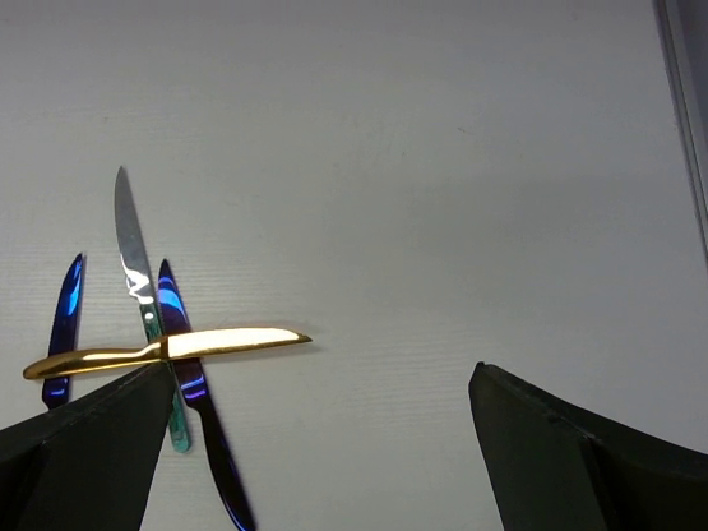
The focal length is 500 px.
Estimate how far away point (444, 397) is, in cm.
36.7
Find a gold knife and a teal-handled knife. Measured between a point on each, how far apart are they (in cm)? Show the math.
Gold knife: at (237, 338), depth ≈ 37.2 cm
Teal-handled knife: at (130, 239), depth ≈ 39.7 cm
Gap across the image ≈ 11.8 cm
Depth gap = 39.7 - 37.2 = 2.5 cm
Total distance = √(gap across the image² + depth gap²) = √(11.8² + 2.5²) = 12.1 cm
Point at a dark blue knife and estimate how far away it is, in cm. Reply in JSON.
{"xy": [172, 309], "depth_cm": 38.3}
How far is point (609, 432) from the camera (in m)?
0.089
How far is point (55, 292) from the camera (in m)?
0.390
